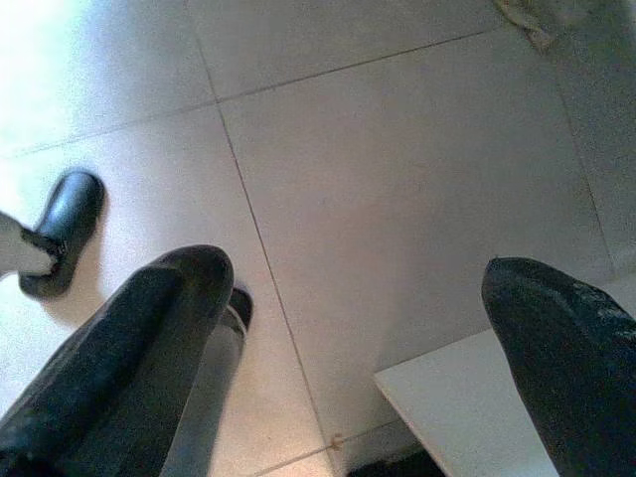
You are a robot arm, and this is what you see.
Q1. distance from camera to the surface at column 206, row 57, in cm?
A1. 60.9 centimeters

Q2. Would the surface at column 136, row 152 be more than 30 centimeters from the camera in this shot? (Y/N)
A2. Y

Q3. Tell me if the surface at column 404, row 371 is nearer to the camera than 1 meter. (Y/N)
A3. Y

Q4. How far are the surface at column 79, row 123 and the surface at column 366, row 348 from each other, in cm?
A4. 55.7 centimeters

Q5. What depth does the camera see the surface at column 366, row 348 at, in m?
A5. 0.659 meters

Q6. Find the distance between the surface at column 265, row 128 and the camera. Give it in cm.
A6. 62.5 centimeters

